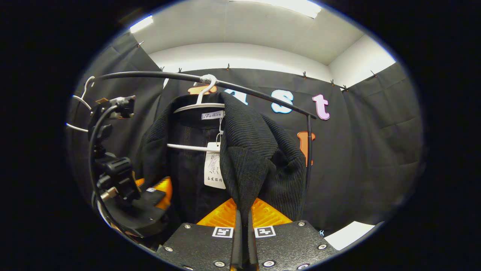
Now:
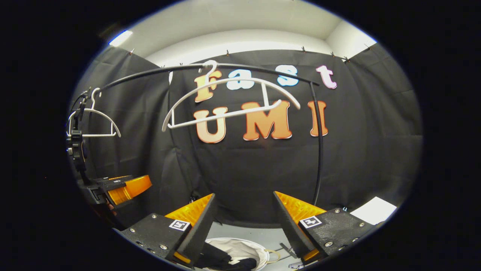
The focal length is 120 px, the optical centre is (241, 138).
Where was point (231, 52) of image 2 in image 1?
[231, 67]
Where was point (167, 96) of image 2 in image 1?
[158, 101]
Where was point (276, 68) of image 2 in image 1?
[273, 93]
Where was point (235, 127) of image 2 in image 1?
hidden
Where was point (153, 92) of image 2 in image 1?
[144, 93]
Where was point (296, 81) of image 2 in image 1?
[289, 110]
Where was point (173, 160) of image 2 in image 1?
hidden
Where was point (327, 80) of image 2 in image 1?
[321, 110]
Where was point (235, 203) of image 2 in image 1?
hidden
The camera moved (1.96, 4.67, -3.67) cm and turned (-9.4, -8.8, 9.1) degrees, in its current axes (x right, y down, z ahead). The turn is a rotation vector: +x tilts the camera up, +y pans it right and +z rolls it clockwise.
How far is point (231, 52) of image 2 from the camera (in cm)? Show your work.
Same point in image 1: (231, 67)
Lens distortion: too large to triangulate
Depth: about 96.8 cm
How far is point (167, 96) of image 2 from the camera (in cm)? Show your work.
Same point in image 1: (158, 101)
Lens distortion: too large to triangulate
Depth: about 105.0 cm
